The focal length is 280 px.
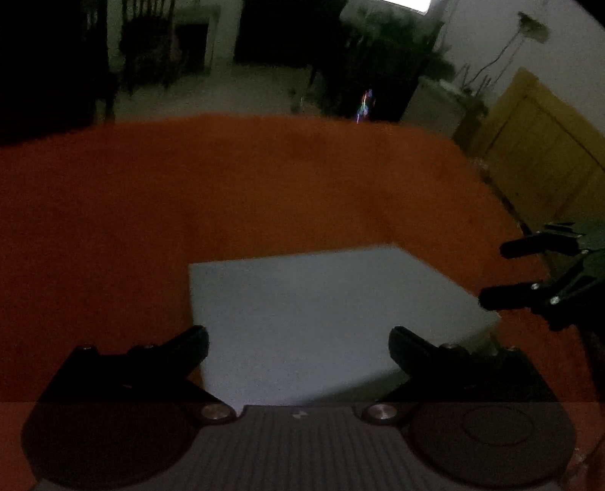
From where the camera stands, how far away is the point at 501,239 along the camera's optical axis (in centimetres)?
69.7

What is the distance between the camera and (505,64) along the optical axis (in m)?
1.28

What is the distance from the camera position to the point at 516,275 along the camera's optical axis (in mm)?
613

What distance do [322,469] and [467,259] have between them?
2.212 ft

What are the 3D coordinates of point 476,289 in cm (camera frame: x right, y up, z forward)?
(38.3, -9.0, 54.0)

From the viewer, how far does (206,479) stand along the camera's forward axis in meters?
0.04

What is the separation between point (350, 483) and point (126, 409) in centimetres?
5.4

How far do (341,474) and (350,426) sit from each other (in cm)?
1.5

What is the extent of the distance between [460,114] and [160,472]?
1414 millimetres

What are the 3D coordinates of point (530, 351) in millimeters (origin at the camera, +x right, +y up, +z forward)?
(517, -228, 457)

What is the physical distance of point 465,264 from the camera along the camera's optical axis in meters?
0.58

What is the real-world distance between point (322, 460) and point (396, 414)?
22 mm

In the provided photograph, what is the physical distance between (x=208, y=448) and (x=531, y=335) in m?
0.74

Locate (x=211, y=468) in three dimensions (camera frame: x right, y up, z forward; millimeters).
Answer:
(-16, -40, 38)

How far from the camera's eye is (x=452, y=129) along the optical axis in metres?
1.11

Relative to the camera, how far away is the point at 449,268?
56.0 cm

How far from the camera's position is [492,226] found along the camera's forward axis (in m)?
0.72

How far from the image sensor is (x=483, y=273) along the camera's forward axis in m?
0.58
